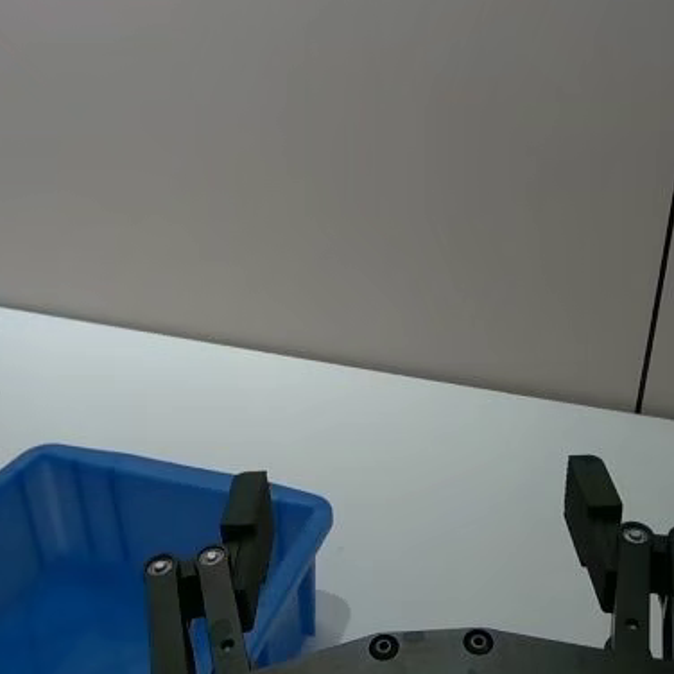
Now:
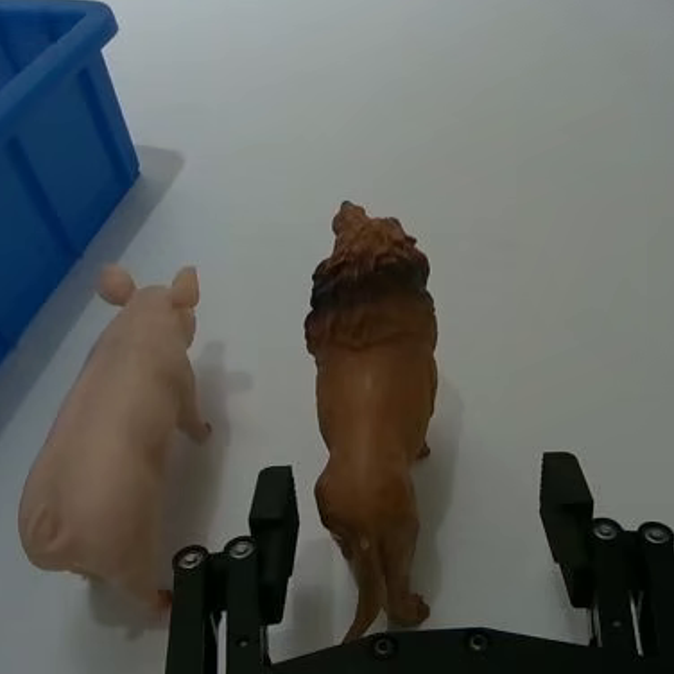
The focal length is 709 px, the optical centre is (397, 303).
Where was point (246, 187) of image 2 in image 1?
hidden
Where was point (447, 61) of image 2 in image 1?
[560, 522]
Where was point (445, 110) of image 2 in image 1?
[566, 577]
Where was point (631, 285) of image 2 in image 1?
out of view
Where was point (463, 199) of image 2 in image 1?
out of view
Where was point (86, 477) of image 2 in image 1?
out of view
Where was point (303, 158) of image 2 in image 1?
[453, 620]
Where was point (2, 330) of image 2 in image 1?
out of view
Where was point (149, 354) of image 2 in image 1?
out of view
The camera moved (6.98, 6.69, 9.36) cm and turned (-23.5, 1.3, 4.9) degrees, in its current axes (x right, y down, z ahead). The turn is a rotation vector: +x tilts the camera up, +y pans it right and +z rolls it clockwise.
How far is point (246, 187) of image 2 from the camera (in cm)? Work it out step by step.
Match in image 1: hidden, so can't triangulate
Depth ~ 30.3 cm
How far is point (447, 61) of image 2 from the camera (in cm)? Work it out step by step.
Match in image 1: (560, 522)
Lens distortion: small
Without the rotation = (560, 522) rotated by (23.5, -1.3, -4.9) degrees = (543, 211)
Parallax in y = 211 - 61 = 150 px
Pixels from centre = 211 - 303 = -92 px
Depth = (focal length * move down - pixels from centre * move ahead) / parallax = (709 * 6.69 - (-92) * 9.36) / 150 = (4743.21 - (-861.12)) / 150 = 5604.33 / 150 = 37.4 cm
